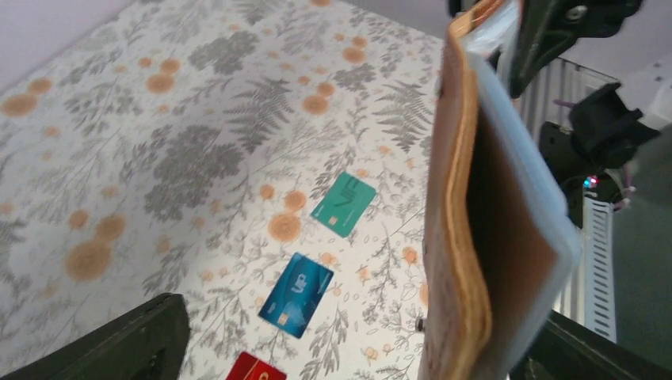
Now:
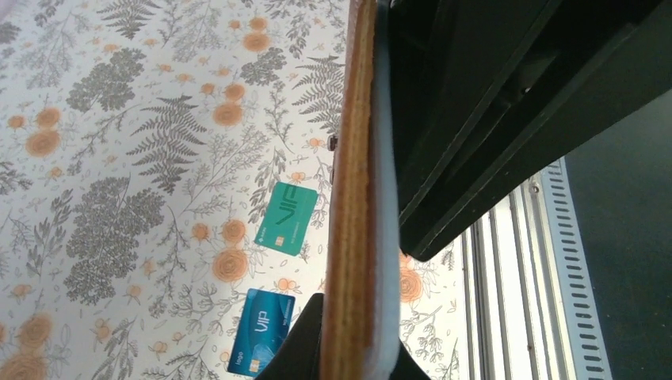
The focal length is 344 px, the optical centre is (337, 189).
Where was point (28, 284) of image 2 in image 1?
[117, 188]
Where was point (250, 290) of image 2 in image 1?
[296, 253]
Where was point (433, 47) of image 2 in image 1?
moved
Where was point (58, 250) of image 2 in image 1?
[147, 169]
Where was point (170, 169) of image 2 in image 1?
[255, 133]
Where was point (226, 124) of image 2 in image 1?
[311, 112]
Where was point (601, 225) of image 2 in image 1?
[637, 302]
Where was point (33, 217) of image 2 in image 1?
[136, 138]
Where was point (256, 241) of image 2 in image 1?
[312, 215]
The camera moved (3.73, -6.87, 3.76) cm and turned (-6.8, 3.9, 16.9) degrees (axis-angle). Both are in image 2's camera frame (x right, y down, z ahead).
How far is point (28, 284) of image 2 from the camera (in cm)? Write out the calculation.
Match in image 1: (117, 188)
Lens distortion: small
Without the rotation = (117, 188) rotated by (6.8, -3.9, -16.9) degrees = (87, 217)
Parallax in y = 217 − 284 = -67 px
Pixels from centre = 217 − 189 = 28 px
Depth = (focal length × move down − pixels from centre × move ahead) ÷ parallax = (344 × (-6.87) − 28 × 3.76) ÷ (-67) = (-2363.28 − 105.28) ÷ (-67) = -2468.56 ÷ (-67) = 36.8 cm
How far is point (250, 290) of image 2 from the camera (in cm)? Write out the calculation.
Match in image 1: (296, 253)
Lens distortion: small
Without the rotation = (296, 253) rotated by (6.8, -3.9, -16.9) degrees = (288, 225)
Parallax in y = 225 − 290 = -65 px
Pixels from centre = 225 − 189 = 36 px
Depth = (focal length × move down − pixels from centre × move ahead) ÷ parallax = (344 × (-6.87) − 36 × 3.76) ÷ (-65) = (-2363.28 − 135.36) ÷ (-65) = -2498.64 ÷ (-65) = 38.4 cm
